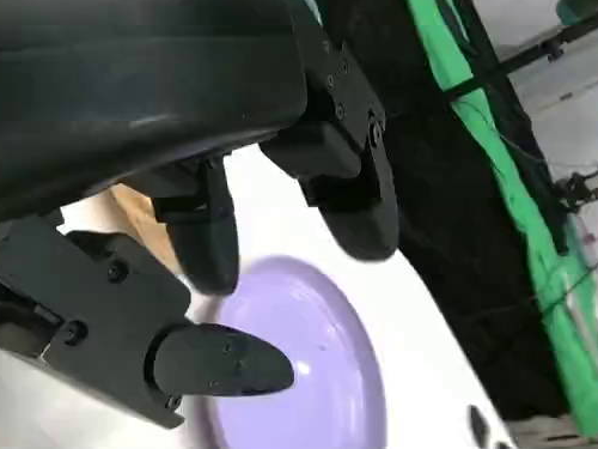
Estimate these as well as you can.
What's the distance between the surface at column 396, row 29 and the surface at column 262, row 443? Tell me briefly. Roughly 79.0 centimeters.
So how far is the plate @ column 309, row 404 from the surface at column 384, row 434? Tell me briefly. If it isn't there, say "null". Close to 7.7 centimeters.
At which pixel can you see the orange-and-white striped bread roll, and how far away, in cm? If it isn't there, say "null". null
